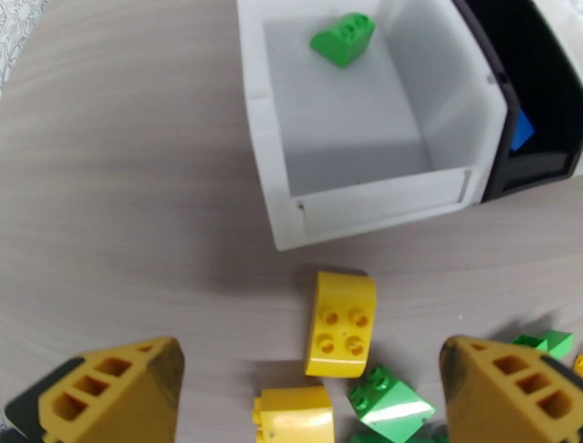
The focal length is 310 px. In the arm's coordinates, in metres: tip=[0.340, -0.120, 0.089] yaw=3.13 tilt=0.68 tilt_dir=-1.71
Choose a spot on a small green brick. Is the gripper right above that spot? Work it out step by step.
Small green brick: at (529, 339)
Where the gripper would land: (294, 322)
Gap right in the image: about 0.176 m
Gap up in the image: about -0.033 m
Image right, in the arm's axes = (cos(yaw), sin(yaw)) = (cos(3.13), sin(3.13)) = (-1.000, 0.012)
Image up, in the arm's axes = (-sin(yaw), cos(yaw)) = (-0.012, -1.000)
Move = gap right * image right + gap up * image up = 0.176 * (-1.000, 0.012) + (-0.033) * (-0.012, -1.000) = (-0.176, 0.035) m
Goal = tip + move = (0.340, -0.120) + (-0.176, 0.035) = (0.164, -0.085) m
Length of the move = sqrt((-0.176)^2 + 0.035^2) = 0.179 m
Lined up (within 0.02 m)? 0.179 >= 0.02, so no
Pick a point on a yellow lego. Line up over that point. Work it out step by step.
Yellow lego: at (339, 347)
Where the gripper would land: (294, 322)
Gap right in the image: about 0.022 m
Gap up in the image: about -0.012 m
Image right, in the arm's axes = (cos(yaw), sin(yaw)) = (cos(3.13), sin(3.13)) = (-1.000, 0.012)
Image up, in the arm's axes = (-sin(yaw), cos(yaw)) = (-0.012, -1.000)
Move = gap right * image right + gap up * image up = 0.022 * (-1.000, 0.012) + (-0.012) * (-0.012, -1.000) = (-0.022, 0.012) m
Goal = tip + move = (0.340, -0.120) + (-0.022, 0.012) = (0.318, -0.108) m
Length of the move = sqrt((-0.022)^2 + 0.012^2) = 0.025 m
Already lined up (within 0.02 m)? 0.025 >= 0.02, so no
